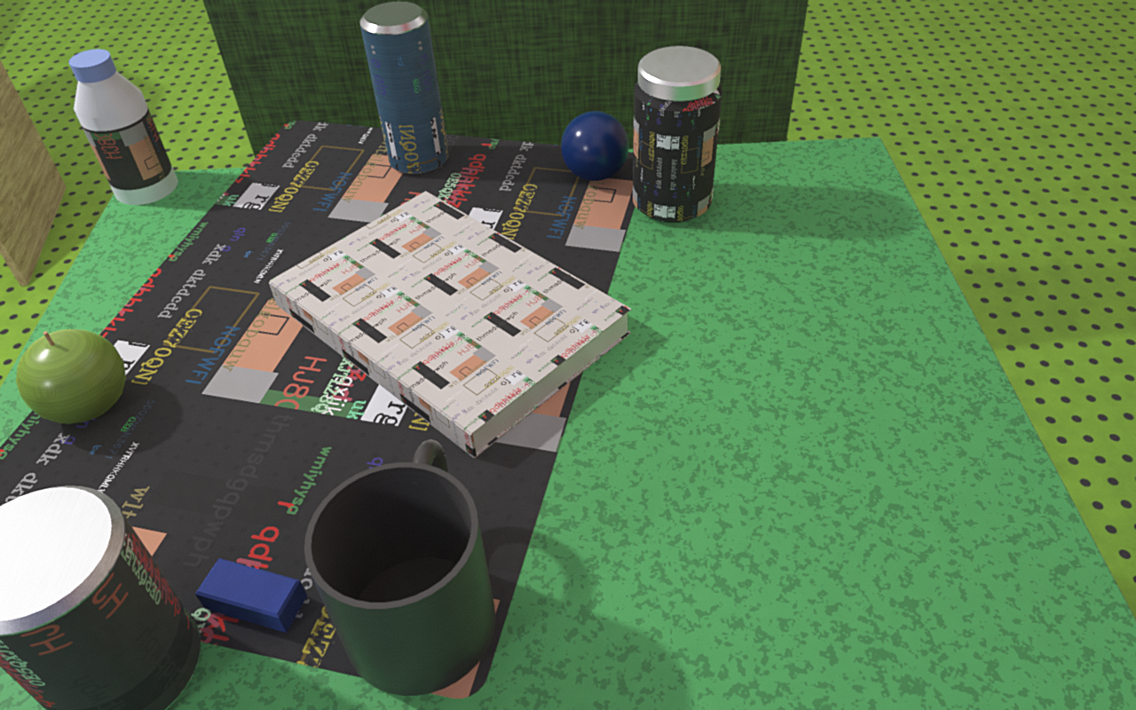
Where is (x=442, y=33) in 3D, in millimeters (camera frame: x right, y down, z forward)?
(-149, -381, 1046)

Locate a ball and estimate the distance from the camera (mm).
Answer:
(595, 145), 712 mm

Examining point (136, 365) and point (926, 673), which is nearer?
point (926, 673)

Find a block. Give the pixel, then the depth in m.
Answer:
(252,595), 0.462 m

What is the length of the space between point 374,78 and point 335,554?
426 millimetres

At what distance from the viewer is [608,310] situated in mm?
602

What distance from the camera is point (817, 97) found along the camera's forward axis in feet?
7.060

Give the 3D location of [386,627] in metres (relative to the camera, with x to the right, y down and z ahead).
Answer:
(-0.080, 0.121, 0.391)

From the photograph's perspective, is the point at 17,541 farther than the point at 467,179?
No

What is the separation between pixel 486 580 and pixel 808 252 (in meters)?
0.380

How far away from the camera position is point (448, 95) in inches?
43.40

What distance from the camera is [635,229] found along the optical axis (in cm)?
70.4

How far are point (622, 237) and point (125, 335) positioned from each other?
0.375 metres

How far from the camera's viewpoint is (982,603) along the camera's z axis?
0.463 metres

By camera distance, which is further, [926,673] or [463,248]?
[463,248]

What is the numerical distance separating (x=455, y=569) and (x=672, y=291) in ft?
1.050

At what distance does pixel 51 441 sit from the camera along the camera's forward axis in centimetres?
56.7

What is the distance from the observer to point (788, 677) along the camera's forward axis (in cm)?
43.9

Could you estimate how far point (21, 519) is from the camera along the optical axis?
0.389 metres
